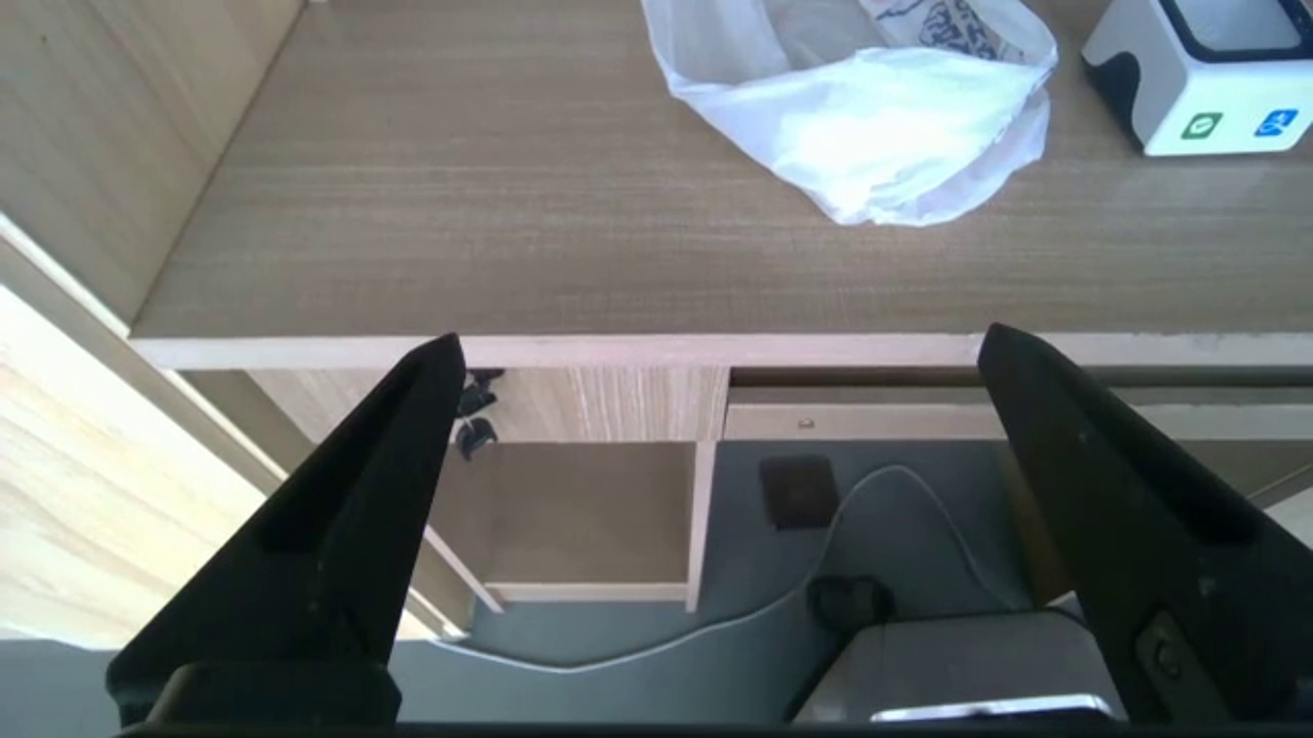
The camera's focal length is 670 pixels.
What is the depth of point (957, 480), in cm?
106.0
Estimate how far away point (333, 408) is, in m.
0.443
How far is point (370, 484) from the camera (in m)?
0.089
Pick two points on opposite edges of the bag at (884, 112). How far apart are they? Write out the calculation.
Physical size ≈ 21.0 cm
Opposite edges: (696, 112), (1047, 112)
Size in pixels = 1047 - 696 = 351 px
